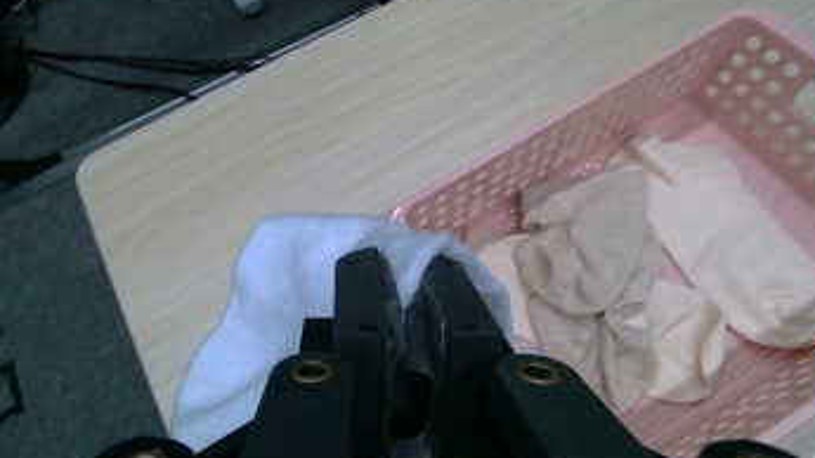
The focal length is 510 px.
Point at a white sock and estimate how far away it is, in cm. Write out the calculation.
Location: (740, 260)
Edges: (640, 140), (814, 342)
Size in pixels = √((814 - 640)² + (342 - 140)²) = 267 px
Actual size ≈ 17.4 cm
Depth = focal length · actual size / size in pixels = 510 · 17.4 / 267 = 33.2 cm
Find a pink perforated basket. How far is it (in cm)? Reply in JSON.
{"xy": [712, 95], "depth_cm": 39.2}
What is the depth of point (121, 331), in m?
1.090
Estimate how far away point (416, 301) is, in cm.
10.3
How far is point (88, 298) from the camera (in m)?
1.130
